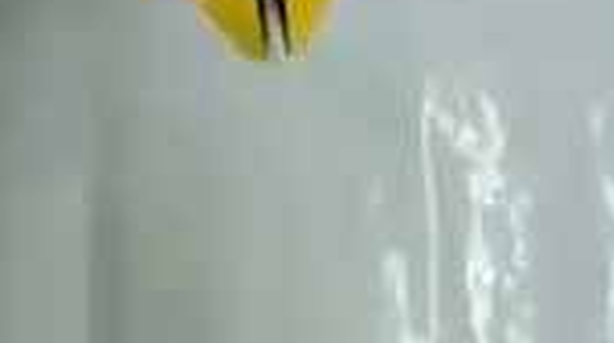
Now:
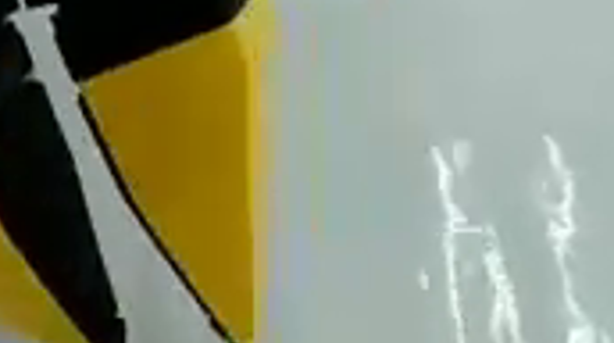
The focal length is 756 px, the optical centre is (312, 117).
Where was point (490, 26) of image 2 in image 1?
out of view
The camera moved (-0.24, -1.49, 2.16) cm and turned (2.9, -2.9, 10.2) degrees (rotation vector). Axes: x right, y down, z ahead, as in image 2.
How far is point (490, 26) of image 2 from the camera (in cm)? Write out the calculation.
Same point in image 1: out of view, so can't triangulate
Depth by eye ≈ 25.8 cm
